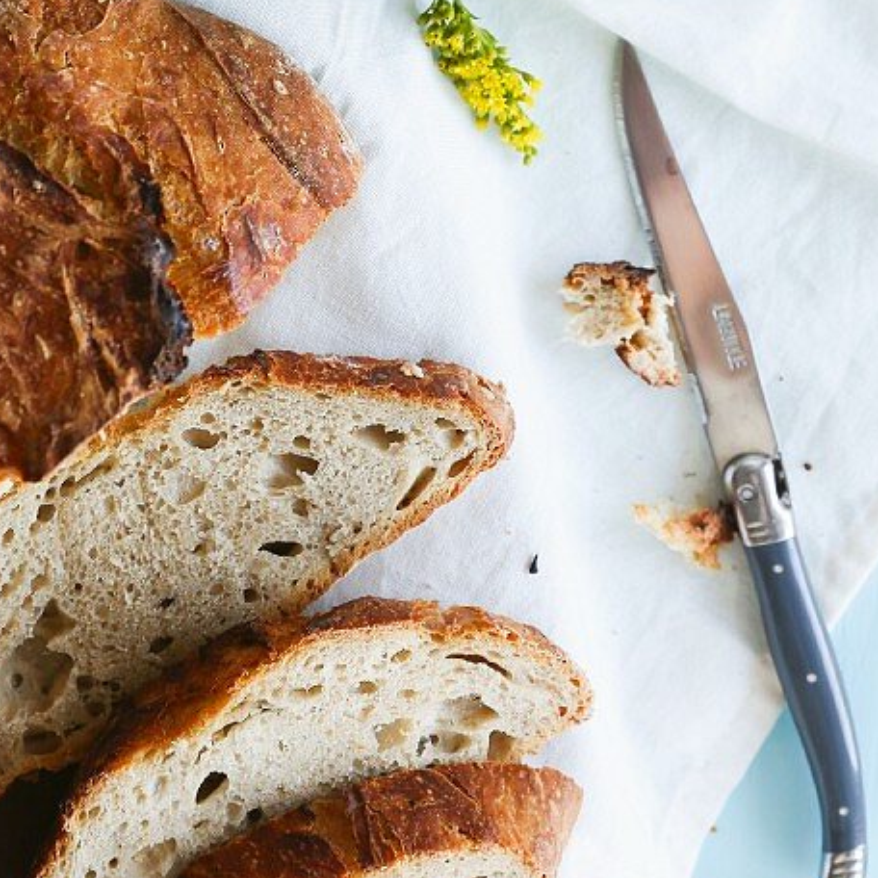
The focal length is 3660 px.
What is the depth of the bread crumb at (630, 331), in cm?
91.0
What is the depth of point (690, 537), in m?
0.917
